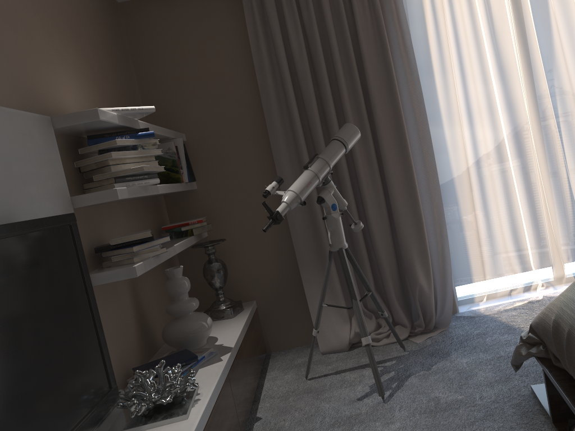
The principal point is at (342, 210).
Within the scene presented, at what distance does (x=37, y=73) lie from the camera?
2020mm

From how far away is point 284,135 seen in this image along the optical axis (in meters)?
3.24

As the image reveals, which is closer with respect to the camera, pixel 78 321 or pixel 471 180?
pixel 78 321

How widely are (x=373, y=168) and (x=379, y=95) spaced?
1.56 feet

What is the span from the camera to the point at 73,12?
8.16 feet

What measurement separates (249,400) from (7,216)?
1530 millimetres

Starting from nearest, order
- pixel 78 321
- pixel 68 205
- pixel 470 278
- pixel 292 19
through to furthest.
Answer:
pixel 78 321
pixel 68 205
pixel 292 19
pixel 470 278

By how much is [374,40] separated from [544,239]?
1.78 meters

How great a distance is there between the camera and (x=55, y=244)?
5.10 feet

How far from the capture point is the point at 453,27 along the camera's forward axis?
10.9 ft

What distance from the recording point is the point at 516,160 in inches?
135

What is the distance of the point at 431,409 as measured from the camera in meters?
2.26

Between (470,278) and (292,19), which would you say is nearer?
(292,19)

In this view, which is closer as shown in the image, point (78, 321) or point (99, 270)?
point (78, 321)

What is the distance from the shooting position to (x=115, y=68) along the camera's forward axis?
2.91 meters

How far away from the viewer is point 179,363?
88.2 inches

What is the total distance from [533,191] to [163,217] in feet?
8.15

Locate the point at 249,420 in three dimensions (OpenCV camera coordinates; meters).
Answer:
(-0.47, 1.07, 2.51)

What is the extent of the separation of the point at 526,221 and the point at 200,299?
7.64 ft

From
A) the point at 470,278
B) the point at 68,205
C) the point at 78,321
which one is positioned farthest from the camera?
the point at 470,278

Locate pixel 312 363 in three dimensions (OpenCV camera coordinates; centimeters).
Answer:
(-19, 96, 310)

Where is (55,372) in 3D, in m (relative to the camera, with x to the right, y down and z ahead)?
(-0.83, 0.47, 1.42)

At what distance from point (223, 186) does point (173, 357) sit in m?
1.33
